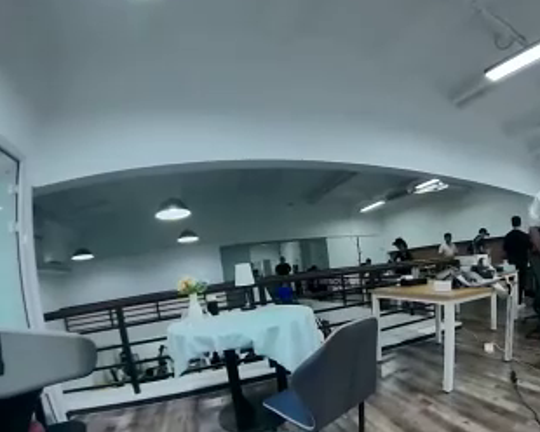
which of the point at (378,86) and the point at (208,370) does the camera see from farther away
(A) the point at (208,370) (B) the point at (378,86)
B
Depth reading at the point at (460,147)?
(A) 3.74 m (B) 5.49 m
A
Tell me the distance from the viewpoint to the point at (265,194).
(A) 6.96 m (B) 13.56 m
A
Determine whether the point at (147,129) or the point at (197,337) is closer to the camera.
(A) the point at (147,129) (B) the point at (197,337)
B
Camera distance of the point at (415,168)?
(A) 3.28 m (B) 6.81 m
A
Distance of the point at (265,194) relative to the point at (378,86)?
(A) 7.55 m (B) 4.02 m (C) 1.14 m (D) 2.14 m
B
